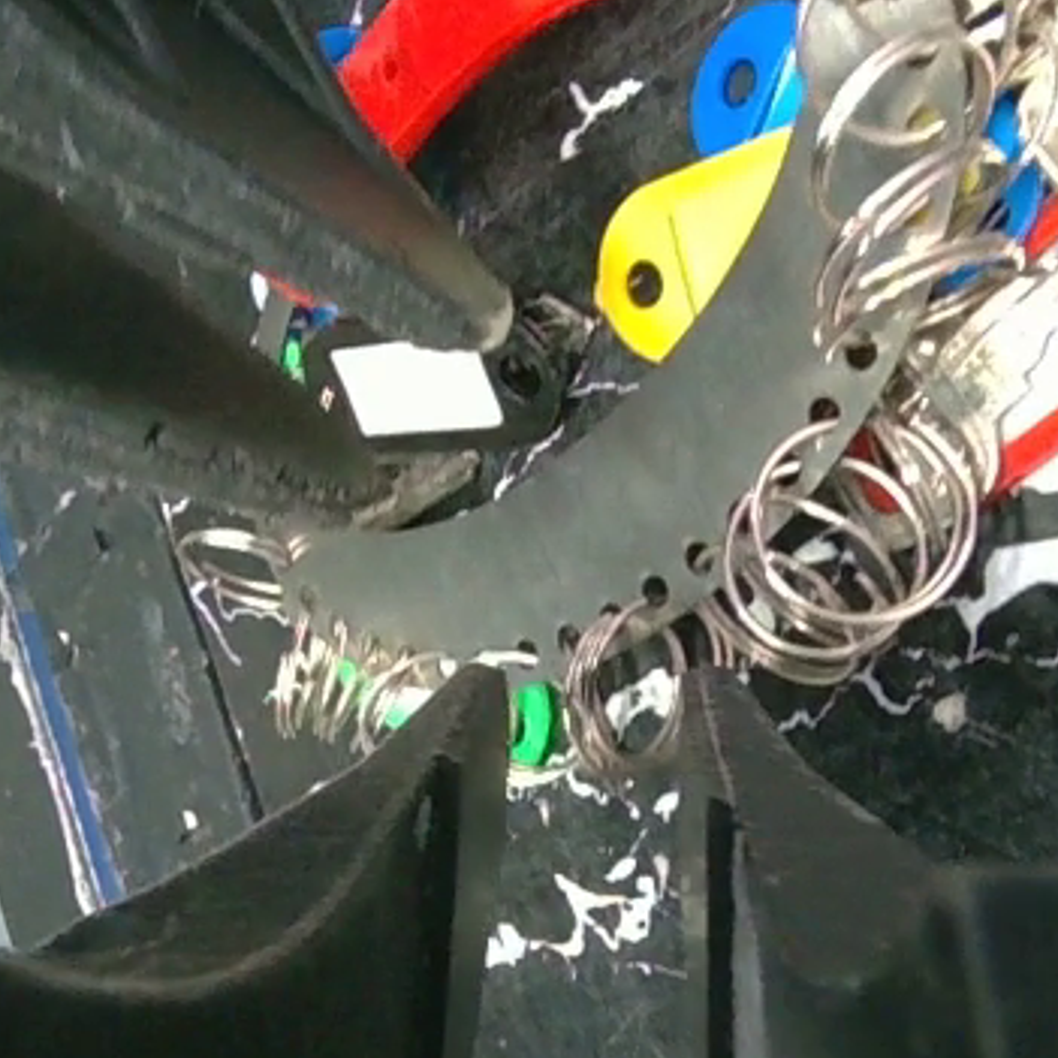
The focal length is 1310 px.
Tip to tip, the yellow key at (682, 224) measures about 2.6 cm.
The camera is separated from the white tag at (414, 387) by 19.3 cm.
